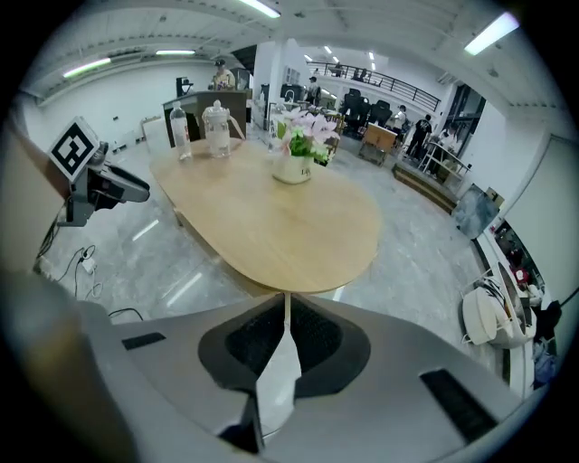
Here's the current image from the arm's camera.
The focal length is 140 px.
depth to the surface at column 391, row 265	78.4 centimeters
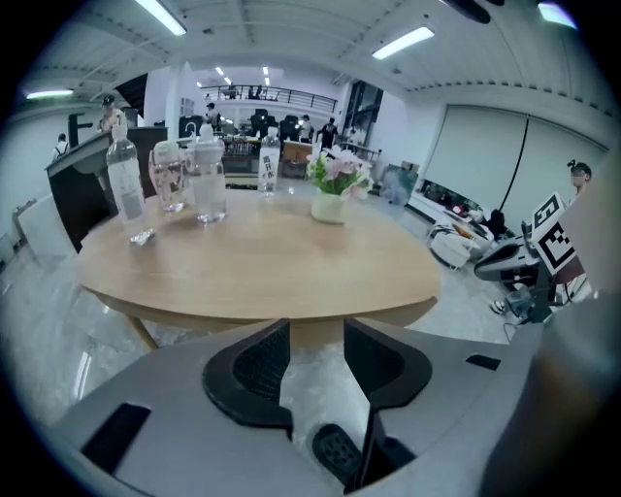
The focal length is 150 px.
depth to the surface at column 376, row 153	358.2 centimeters
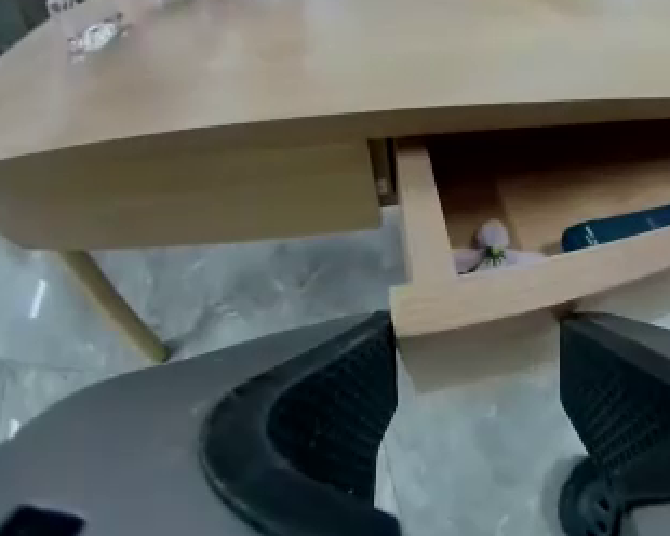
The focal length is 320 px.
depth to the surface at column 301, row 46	16.3 centimeters
